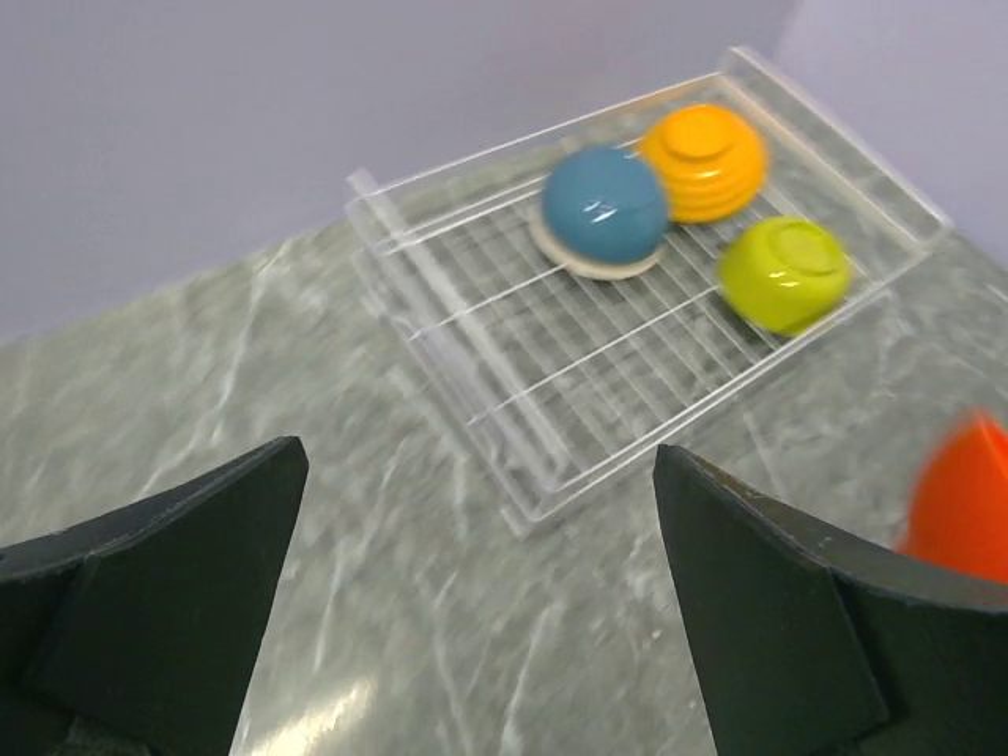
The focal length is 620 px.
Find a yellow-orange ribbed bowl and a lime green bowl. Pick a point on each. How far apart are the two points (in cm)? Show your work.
Yellow-orange ribbed bowl: pixel (709, 158), depth ≈ 53.5 cm
Lime green bowl: pixel (785, 271), depth ≈ 50.0 cm
Difference in the image plane ≈ 11.6 cm
Depth difference = 53.5 - 50.0 = 3.5 cm
Distance = √(difference in the image plane² + depth difference²) = √(11.6² + 3.5²) = 12.1 cm
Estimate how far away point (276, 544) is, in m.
0.132
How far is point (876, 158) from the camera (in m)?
0.749
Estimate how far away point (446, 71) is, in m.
0.531
